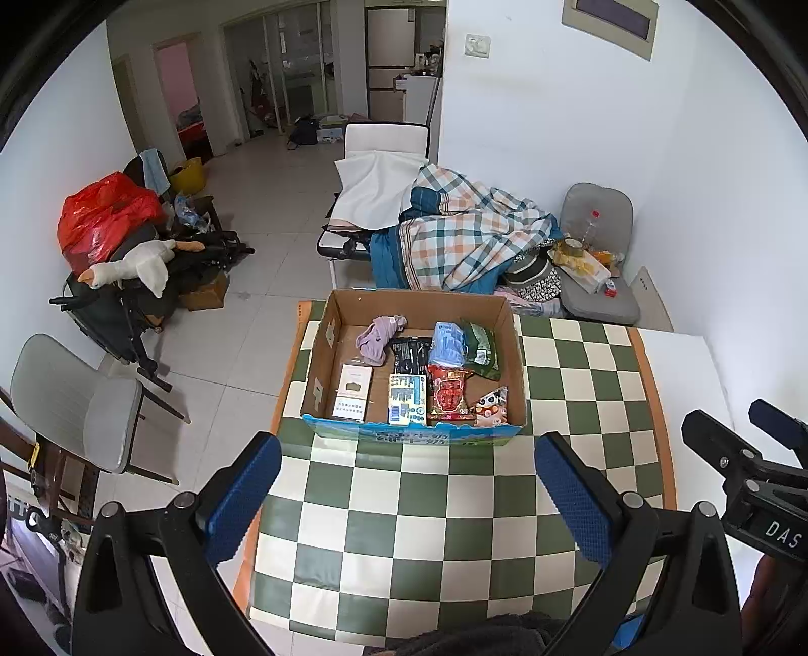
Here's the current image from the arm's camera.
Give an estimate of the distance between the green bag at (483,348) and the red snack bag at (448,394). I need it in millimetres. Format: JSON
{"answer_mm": 106}

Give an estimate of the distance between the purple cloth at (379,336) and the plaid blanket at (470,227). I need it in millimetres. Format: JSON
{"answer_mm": 748}

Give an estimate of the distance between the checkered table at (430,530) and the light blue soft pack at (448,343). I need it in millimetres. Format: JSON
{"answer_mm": 342}

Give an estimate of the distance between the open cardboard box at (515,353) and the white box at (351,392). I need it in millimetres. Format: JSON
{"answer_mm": 302}

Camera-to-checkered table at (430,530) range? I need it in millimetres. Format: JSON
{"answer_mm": 446}

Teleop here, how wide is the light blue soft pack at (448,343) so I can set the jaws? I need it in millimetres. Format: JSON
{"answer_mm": 65}

